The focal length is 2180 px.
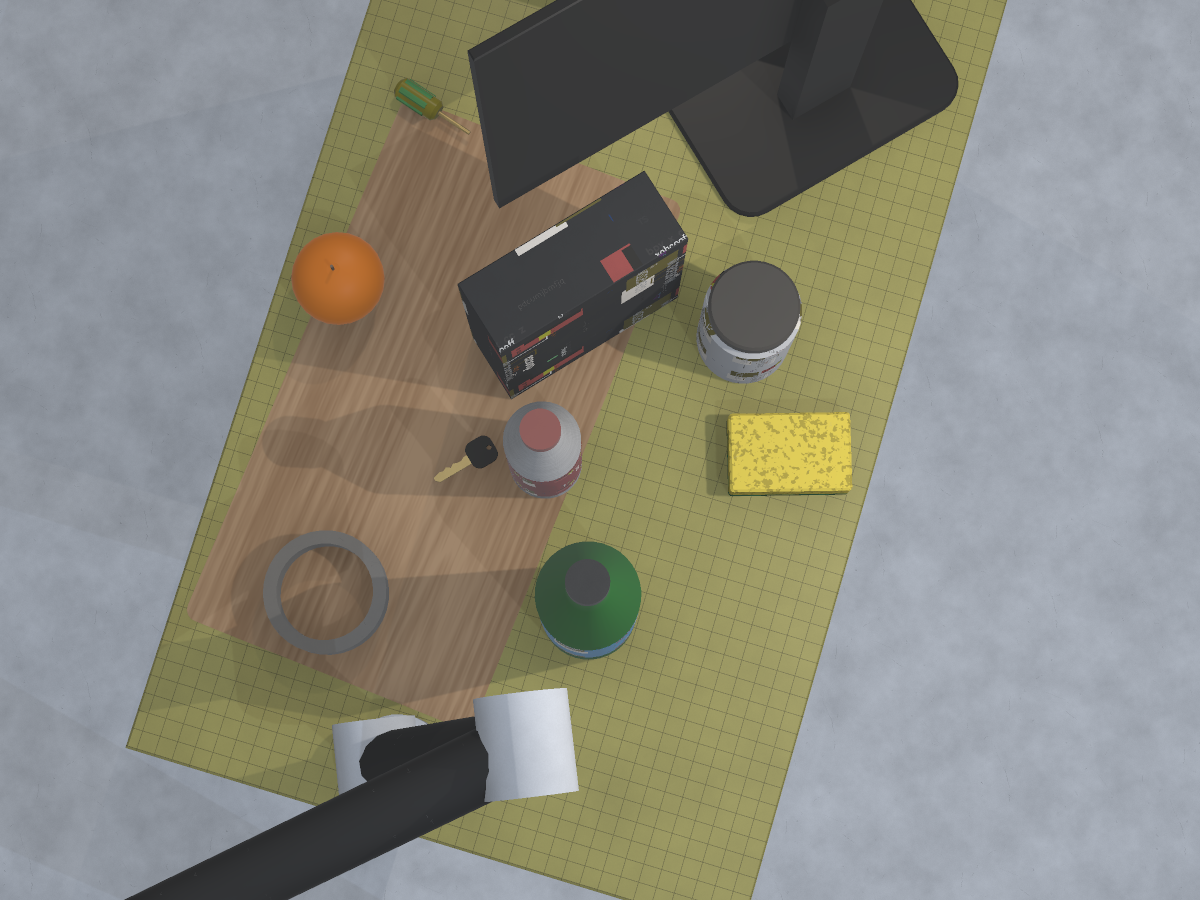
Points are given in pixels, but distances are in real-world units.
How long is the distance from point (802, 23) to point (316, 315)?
44.4cm

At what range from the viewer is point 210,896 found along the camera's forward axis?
1366 millimetres

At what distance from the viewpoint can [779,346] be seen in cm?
164.5

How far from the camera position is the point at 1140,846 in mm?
2581

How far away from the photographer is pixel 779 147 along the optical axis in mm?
1777

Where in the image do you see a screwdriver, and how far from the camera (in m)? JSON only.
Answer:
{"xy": [422, 101], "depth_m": 1.772}

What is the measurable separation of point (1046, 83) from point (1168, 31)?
0.168m

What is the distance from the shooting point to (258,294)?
267.1 centimetres

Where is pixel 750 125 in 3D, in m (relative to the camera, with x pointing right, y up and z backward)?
(0.123, 0.265, -1.780)

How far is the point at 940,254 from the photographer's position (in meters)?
2.680

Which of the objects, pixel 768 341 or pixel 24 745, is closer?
pixel 768 341

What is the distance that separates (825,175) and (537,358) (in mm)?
302

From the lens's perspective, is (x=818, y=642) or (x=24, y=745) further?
(x=24, y=745)

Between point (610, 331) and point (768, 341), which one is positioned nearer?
point (768, 341)

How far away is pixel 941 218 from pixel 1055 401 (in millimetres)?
927

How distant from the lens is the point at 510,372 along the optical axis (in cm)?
164.6

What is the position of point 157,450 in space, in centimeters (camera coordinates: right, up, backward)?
(-53.7, -0.1, -264.3)

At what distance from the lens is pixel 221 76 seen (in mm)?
2709
